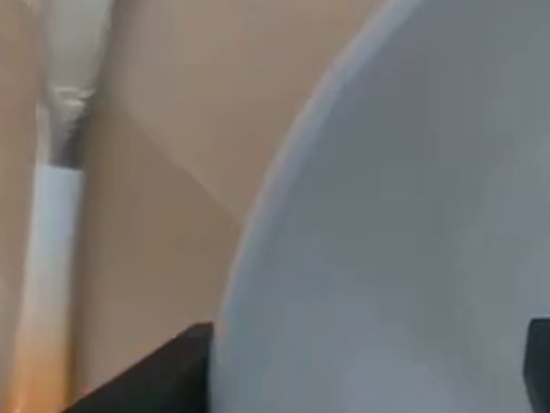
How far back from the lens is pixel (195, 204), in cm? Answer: 15.5
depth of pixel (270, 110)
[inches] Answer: 5.9
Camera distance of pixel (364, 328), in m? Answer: 0.118
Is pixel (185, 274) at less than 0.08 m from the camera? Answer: No.
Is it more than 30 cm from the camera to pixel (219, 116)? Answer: No.
